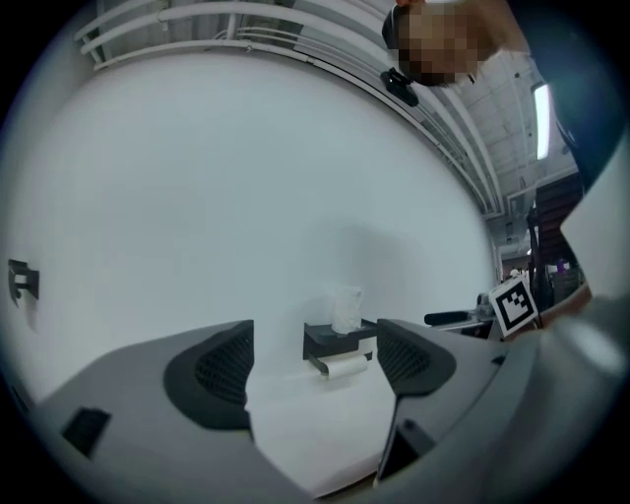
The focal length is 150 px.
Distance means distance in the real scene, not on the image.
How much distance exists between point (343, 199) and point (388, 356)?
429 millimetres

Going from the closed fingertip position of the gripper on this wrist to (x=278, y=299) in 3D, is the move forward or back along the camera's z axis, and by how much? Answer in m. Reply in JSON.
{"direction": "forward", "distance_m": 0.204}

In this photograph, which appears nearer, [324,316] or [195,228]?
[195,228]

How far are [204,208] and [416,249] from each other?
73.4 centimetres

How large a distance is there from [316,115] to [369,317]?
0.776m

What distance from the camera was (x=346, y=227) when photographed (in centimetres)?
42.1

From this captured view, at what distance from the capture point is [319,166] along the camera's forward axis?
0.429 metres

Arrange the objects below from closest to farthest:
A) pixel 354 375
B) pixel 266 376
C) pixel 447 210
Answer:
pixel 266 376
pixel 354 375
pixel 447 210

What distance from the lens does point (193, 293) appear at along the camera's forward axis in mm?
245

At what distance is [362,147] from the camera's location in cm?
55.1

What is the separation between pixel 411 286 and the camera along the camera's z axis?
1.644 feet

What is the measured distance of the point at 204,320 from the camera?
0.244 m

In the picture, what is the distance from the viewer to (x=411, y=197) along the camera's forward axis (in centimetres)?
62.4

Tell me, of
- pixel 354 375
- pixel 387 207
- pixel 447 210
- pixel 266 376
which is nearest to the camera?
pixel 266 376

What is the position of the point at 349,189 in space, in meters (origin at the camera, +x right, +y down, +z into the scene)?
(0.109, -0.196, 0.459)

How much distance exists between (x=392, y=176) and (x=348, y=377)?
78.4cm

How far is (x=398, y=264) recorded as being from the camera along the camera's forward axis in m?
0.486

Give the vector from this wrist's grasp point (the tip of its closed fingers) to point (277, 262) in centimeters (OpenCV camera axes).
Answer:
(-9.8, -2.4, 21.8)

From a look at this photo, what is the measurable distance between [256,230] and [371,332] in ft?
1.115

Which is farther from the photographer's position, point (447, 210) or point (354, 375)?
point (447, 210)

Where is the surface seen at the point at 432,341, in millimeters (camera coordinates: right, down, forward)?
(49, 39, 47)

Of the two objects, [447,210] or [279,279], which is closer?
[279,279]

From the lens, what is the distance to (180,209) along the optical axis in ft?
0.847

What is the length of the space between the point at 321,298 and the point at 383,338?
28.6cm

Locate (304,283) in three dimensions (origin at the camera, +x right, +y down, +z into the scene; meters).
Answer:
(-0.029, 0.083, 0.344)

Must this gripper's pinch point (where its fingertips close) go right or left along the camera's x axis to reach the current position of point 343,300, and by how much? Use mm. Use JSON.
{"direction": "right", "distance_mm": 49}

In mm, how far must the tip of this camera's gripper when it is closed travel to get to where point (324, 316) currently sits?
264
